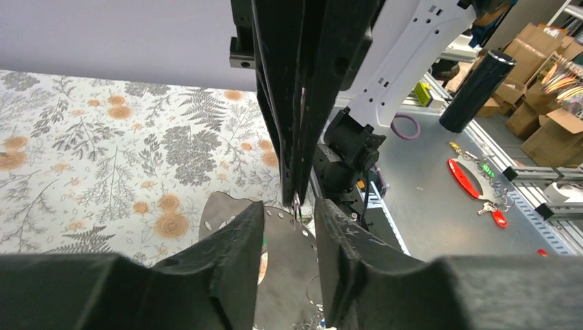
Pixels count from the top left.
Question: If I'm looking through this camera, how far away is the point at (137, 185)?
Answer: 45.9 centimeters

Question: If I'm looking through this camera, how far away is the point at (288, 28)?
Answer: 11.8 centimeters

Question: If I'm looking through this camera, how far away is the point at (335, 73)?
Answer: 13.1 centimeters

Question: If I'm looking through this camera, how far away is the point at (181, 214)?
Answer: 44.2 centimeters

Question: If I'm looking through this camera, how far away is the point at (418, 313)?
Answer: 4.1 centimeters

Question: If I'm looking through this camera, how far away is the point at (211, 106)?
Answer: 64.1 centimeters

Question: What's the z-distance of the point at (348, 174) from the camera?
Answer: 50.7 centimeters

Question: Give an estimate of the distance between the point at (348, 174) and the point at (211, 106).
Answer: 33.6 centimeters

